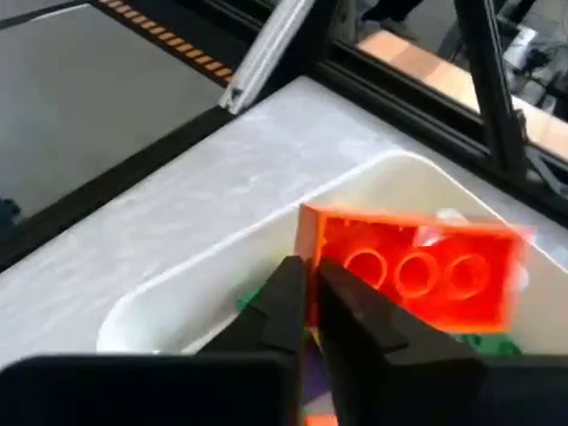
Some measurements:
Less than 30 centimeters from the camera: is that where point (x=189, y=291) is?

Yes.

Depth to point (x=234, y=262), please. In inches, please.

~7.5 inches.

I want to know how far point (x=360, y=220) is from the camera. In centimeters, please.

~10.3 centimeters.

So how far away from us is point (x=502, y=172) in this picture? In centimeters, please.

~36.2 centimeters.

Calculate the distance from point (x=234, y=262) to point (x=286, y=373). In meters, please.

~0.157 meters.

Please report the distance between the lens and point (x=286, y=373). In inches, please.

~1.4 inches.

